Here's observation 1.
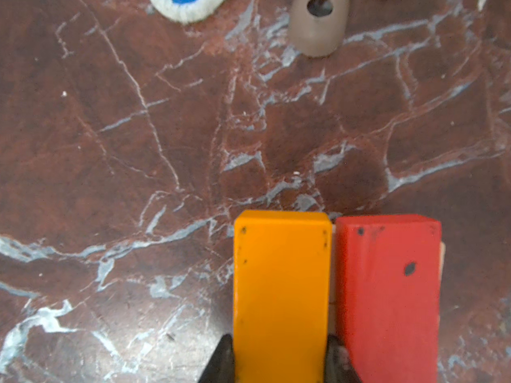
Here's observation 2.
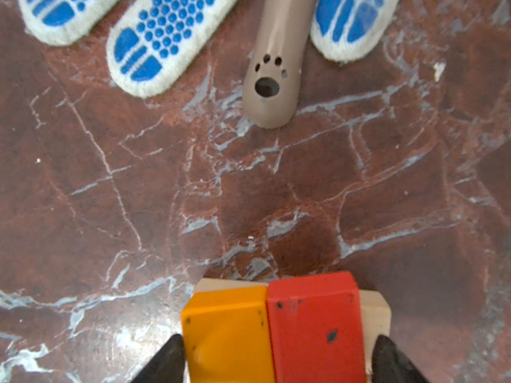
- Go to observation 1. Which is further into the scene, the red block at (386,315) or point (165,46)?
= point (165,46)
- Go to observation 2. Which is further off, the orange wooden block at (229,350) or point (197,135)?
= point (197,135)
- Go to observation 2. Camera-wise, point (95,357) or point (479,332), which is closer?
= point (479,332)
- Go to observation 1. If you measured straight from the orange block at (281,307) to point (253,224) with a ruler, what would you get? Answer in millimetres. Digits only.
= 25
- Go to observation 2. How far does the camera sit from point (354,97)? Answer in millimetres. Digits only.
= 105
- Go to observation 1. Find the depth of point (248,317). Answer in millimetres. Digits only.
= 83
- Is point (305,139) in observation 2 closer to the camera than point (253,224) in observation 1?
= Nope
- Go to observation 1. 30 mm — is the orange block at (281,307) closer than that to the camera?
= Nope
